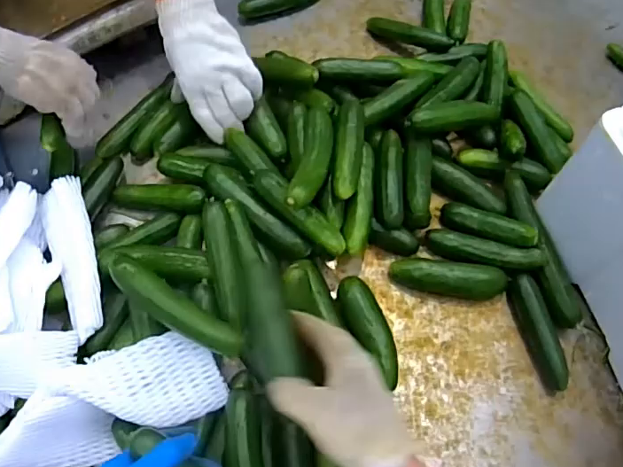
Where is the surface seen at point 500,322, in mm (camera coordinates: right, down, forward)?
(206, 90, 559)

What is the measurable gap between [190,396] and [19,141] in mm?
452

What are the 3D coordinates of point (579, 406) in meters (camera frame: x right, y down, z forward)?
(0.303, 0.176, 0.527)

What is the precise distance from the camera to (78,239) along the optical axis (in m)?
0.500

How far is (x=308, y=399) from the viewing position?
371 mm

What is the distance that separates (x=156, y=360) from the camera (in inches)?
18.42

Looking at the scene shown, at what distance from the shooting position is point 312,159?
1.729ft

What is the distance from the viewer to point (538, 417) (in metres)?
0.516

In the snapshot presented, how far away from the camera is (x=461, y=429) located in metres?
0.509

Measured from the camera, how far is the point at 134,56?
2.271ft

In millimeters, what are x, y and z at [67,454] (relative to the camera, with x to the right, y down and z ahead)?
(-231, 207, 449)

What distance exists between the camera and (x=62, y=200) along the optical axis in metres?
0.509

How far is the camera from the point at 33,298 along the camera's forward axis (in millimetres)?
481
